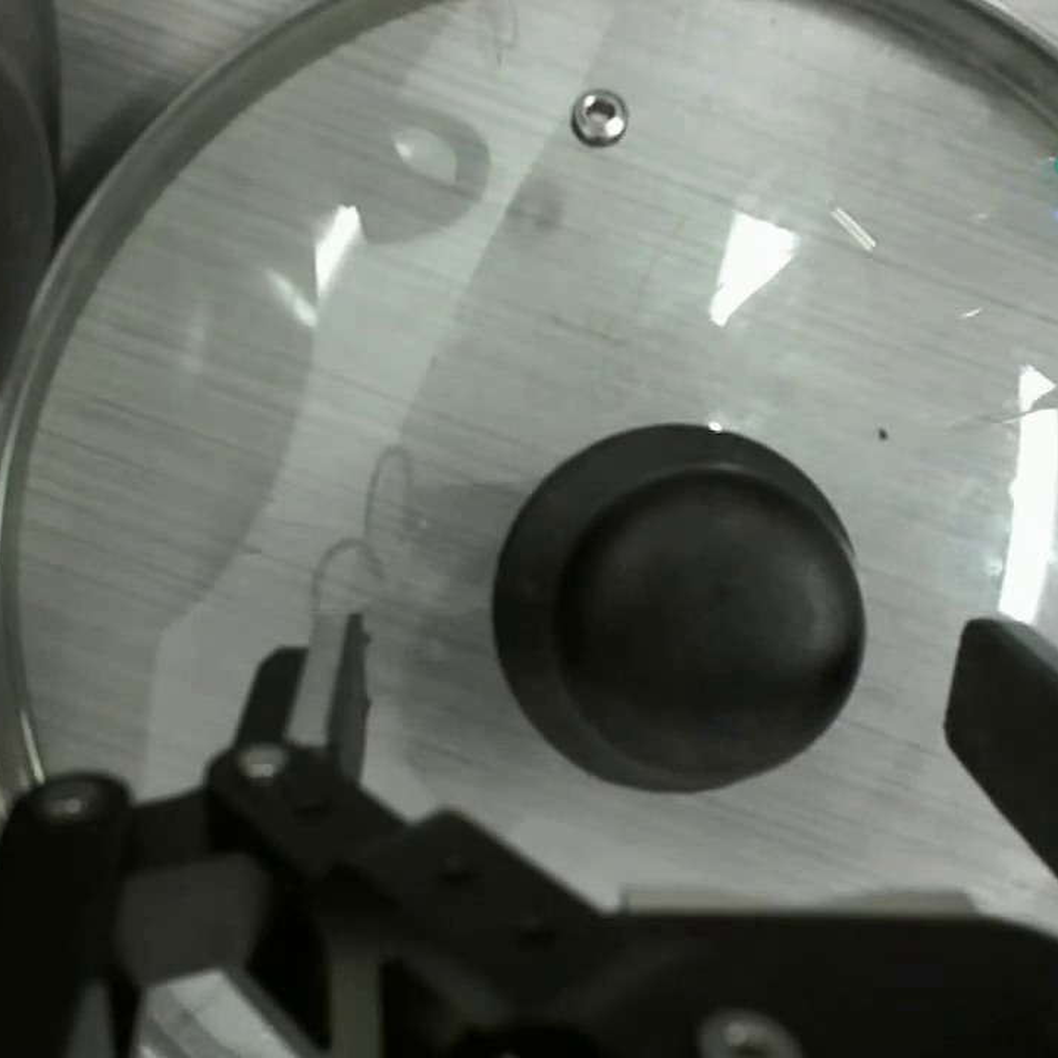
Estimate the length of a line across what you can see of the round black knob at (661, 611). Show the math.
True size ~ 6.0 cm
Edge pixels: (497, 646), (853, 571)
Apparent size = sqrt((853 - 497)**2 + (646 - 571)**2) = 364 px
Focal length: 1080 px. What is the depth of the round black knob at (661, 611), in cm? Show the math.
Distance from the camera = focal length * true size / apparent size = 1080 * 6.0 / 364 = 17.8 cm
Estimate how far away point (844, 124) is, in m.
0.21
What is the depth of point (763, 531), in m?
0.17
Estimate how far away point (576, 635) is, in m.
0.17
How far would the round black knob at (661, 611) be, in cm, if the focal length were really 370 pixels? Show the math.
Distance from the camera = focal length * true size / apparent size = 370 * 6.0 / 364 = 6.1 cm
